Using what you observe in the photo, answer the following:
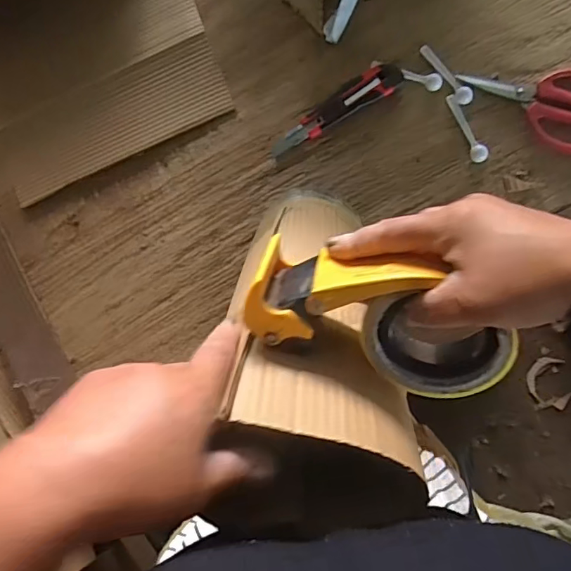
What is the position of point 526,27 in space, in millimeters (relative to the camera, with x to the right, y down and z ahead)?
(293, -313, 607)

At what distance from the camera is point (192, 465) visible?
246 millimetres

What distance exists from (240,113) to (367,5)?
20.8cm

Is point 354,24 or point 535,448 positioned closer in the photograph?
point 354,24

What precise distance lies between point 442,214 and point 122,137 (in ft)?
1.805

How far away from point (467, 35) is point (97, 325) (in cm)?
62.1

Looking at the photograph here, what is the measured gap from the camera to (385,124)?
631mm

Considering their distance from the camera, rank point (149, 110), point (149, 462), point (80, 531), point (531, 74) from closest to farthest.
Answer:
point (80, 531), point (149, 462), point (531, 74), point (149, 110)

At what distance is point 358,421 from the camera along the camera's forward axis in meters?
0.289

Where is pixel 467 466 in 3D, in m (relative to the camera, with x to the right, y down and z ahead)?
(0.432, 0.431, 1.188)

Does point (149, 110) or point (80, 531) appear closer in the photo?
point (80, 531)

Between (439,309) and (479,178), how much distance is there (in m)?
0.403

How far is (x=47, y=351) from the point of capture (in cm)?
72.1

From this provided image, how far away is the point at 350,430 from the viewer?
0.922 ft

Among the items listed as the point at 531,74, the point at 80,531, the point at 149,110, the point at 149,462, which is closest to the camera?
the point at 80,531

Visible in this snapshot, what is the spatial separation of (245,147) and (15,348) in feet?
1.458

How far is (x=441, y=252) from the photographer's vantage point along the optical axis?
282mm

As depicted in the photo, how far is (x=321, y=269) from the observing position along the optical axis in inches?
12.58

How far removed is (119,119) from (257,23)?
0.748ft

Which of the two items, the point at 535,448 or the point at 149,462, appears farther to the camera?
the point at 535,448

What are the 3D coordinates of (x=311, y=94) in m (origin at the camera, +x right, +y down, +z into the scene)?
(0.034, -0.246, 0.643)

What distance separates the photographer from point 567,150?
0.600m

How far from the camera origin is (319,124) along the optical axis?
64.3cm
